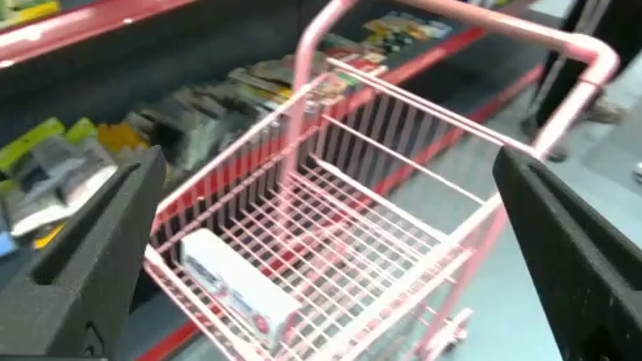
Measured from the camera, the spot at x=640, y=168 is 161.8 cm away.
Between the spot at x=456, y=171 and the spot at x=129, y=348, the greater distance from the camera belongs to the spot at x=456, y=171.
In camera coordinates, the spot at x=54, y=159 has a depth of 85.2 cm.
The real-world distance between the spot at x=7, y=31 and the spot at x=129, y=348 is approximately 79.7 cm.
